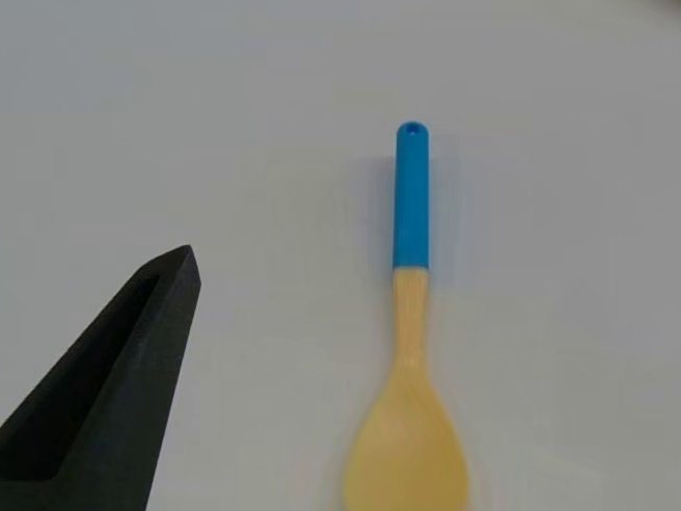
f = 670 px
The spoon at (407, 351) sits 9.7 inches from the camera.
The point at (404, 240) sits 10.4 inches from the camera.
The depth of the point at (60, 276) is 11.4 inches.
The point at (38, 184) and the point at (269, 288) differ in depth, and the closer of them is the point at (269, 288).
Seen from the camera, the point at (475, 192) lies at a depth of 11.7 inches.
